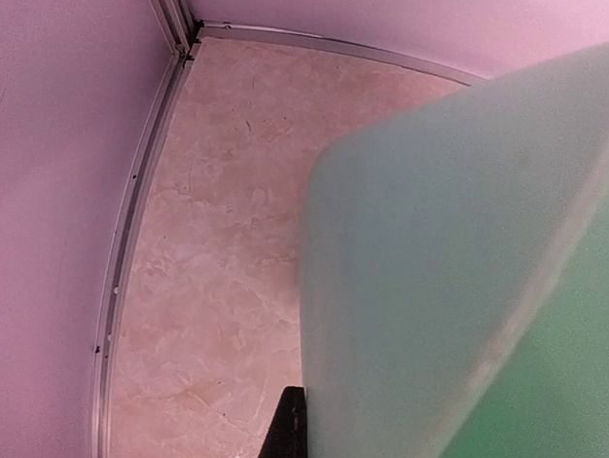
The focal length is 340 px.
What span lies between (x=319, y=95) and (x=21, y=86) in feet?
0.96

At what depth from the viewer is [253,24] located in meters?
0.39

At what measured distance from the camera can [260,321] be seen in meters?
0.32

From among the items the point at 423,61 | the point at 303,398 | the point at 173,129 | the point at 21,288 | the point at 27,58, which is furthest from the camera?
the point at 423,61

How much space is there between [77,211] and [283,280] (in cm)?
21.4

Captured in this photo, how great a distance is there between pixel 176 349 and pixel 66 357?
12.6 cm

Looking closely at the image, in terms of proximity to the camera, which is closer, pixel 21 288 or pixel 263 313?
pixel 21 288

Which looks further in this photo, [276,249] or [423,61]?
[423,61]

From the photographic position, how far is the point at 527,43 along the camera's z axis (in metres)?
0.31

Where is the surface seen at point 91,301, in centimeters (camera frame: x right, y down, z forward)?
(-23.9, 8.1, 33.0)

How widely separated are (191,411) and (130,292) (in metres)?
0.13

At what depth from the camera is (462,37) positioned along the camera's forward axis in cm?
34.0

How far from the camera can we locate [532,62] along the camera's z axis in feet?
1.10

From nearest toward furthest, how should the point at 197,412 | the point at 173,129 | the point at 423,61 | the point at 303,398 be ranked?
the point at 303,398 → the point at 197,412 → the point at 173,129 → the point at 423,61

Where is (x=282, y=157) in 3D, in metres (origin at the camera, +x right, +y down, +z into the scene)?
(-0.022, -0.073, 0.346)

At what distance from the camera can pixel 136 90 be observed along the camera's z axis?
0.34 metres

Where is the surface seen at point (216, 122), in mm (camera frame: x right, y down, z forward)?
(-95, -115, 351)

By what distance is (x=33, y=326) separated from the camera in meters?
0.23

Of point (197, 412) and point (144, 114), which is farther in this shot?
point (144, 114)

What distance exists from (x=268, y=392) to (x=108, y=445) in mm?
200

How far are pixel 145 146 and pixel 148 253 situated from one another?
0.445 ft

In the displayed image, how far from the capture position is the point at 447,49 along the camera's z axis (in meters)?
0.37

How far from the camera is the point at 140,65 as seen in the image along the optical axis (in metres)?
0.33
